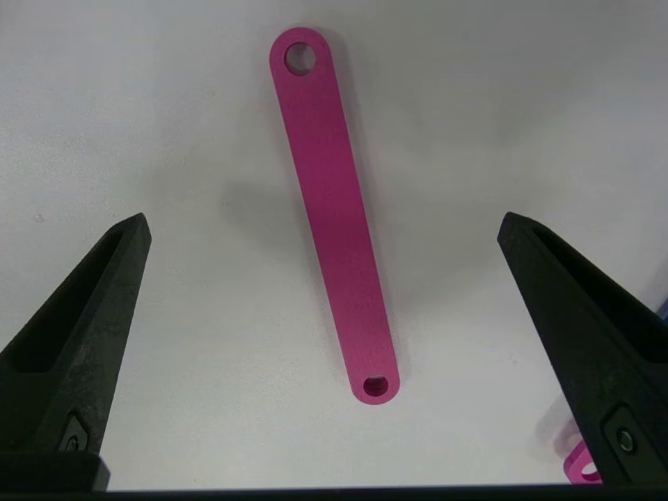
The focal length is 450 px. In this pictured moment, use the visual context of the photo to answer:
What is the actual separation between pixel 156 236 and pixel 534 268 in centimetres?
11.2

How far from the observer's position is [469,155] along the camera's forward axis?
0.15 m

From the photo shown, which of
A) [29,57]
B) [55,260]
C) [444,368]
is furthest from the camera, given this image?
[444,368]

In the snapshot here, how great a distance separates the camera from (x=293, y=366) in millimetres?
165

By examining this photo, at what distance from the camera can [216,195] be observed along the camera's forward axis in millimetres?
143

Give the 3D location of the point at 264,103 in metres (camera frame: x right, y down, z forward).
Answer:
(-0.022, -0.045, 0.135)

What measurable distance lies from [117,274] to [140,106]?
2.49 inches

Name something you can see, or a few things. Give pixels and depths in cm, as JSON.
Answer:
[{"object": "single pink strip", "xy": [334, 213], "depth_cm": 14.3}]

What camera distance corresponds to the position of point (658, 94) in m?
0.14

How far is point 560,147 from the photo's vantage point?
0.15 meters

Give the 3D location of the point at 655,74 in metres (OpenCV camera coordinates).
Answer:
(0.096, -0.053, 0.142)

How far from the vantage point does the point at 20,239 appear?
0.14 meters

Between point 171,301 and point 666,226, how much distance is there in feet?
0.56

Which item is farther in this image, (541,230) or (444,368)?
(444,368)

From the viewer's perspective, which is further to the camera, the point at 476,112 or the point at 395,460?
the point at 395,460

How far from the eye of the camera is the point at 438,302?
0.16 metres

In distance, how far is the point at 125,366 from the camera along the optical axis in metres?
0.16

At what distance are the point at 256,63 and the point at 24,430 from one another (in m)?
0.11
